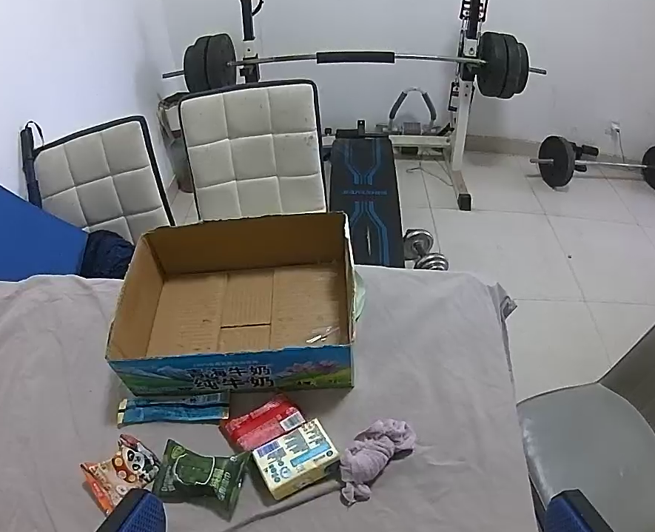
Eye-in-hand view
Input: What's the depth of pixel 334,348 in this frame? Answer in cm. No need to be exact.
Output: 53 centimetres.
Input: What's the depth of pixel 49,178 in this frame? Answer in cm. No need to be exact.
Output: 115 centimetres.
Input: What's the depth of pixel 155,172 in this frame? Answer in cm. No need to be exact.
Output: 123 centimetres.
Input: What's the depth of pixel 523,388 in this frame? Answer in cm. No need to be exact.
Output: 132 centimetres.
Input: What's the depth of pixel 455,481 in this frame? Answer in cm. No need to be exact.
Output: 49 centimetres.
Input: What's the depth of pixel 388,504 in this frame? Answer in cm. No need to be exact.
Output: 47 centimetres.
